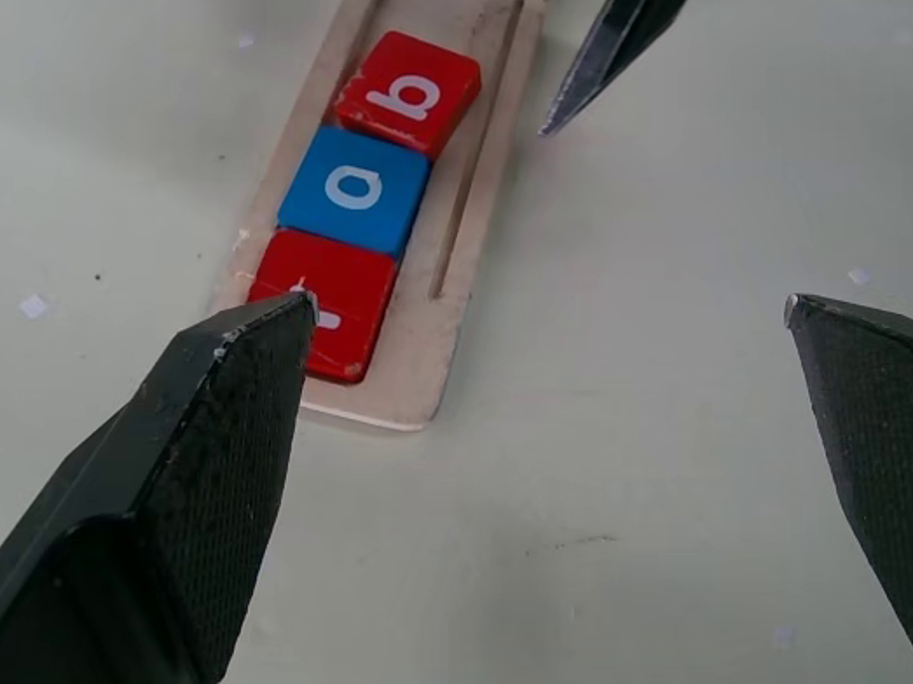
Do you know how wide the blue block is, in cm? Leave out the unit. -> 3.2
